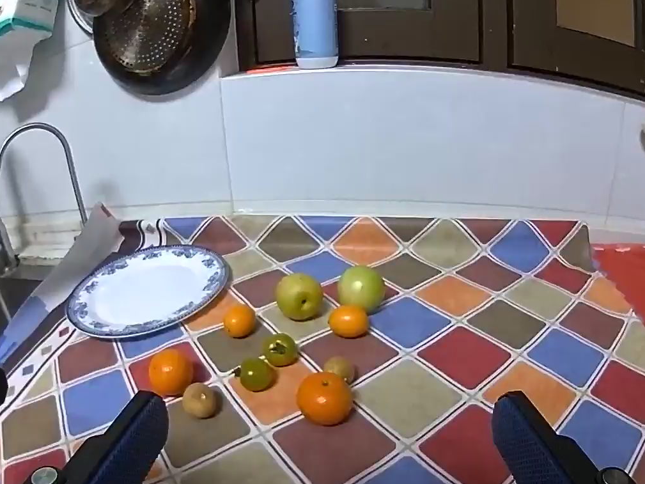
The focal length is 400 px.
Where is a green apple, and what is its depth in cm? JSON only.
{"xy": [297, 293], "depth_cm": 39.0}
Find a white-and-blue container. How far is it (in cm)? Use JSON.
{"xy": [315, 4], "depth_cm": 42.7}
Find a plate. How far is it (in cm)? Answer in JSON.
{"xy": [140, 293], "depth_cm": 46.4}
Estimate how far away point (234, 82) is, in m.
0.49
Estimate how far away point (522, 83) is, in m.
0.44
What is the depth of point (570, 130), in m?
0.46
